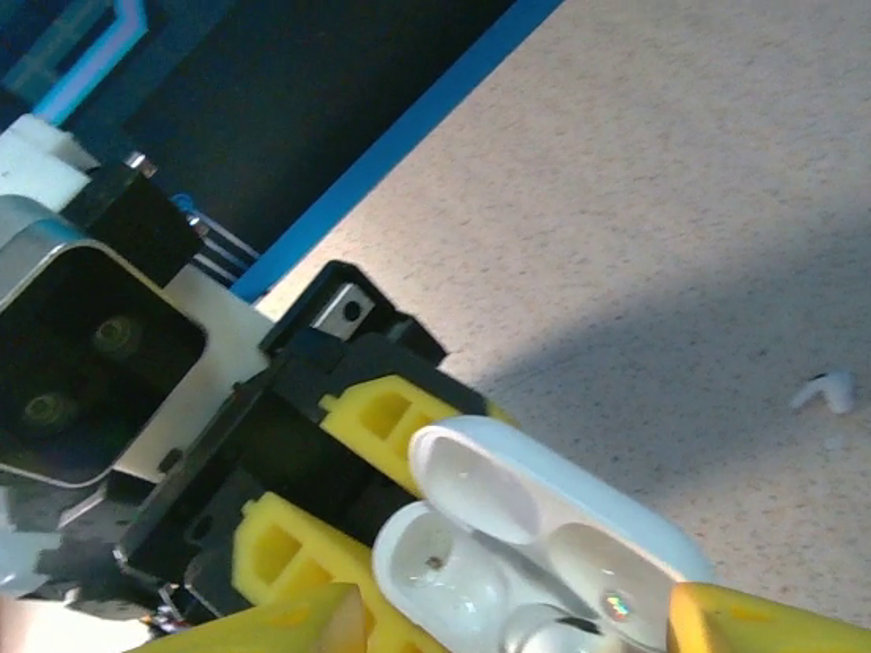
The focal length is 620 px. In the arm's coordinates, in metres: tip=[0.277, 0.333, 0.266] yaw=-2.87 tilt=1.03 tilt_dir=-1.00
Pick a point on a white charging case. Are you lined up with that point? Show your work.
White charging case: at (475, 592)
Spot straight below the gripper: (548, 623)
Offset right in the picture: about -0.014 m
Offset up in the picture: about 0.006 m
Picture right, in the arm's axes = (cos(yaw), sin(yaw)) = (cos(-2.87), sin(-2.87)) = (-0.963, -0.268)
Picture up, in the arm's axes = (-sin(yaw), cos(yaw)) = (0.268, -0.963)
Move = offset right * picture right + offset up * picture up = -0.014 * (-0.963, -0.268) + 0.006 * (0.268, -0.963) = (0.015, -0.002) m
New position = tip + move = (0.277, 0.333) + (0.015, -0.002) = (0.292, 0.331) m
Length of the move = sqrt(0.015^2 + (-0.002)^2) = 0.015 m
Lined up (within 0.02 m)? 0.015 < 0.02, so yes
